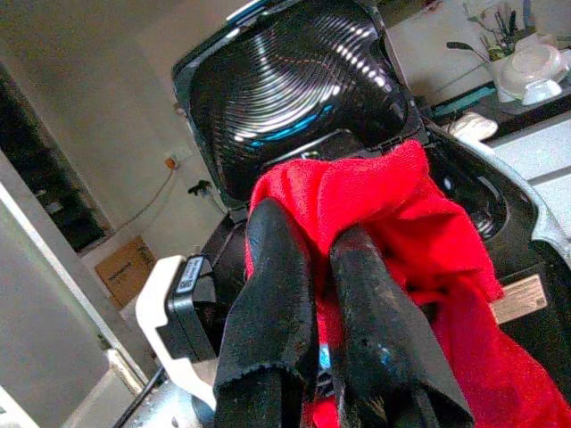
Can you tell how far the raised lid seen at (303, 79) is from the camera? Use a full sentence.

As far as I can tell, the raised lid seen at (303, 79) is 743 mm from the camera.

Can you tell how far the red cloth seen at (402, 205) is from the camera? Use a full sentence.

As far as I can tell, the red cloth seen at (402, 205) is 97 mm from the camera.

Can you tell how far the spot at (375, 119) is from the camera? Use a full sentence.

As far as I can tell, the spot at (375, 119) is 732 mm from the camera.

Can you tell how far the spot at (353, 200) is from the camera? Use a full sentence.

As far as I can tell, the spot at (353, 200) is 85 mm from the camera.

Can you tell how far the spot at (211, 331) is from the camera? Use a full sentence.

As far as I can tell, the spot at (211, 331) is 165 mm from the camera.

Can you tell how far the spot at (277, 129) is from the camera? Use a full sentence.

As far as I can tell, the spot at (277, 129) is 784 mm from the camera.

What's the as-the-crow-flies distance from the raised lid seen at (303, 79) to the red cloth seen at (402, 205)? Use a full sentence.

In the real scene, the raised lid seen at (303, 79) and the red cloth seen at (402, 205) are separated by 698 mm, point to point.

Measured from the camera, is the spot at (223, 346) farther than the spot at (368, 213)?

Nope.

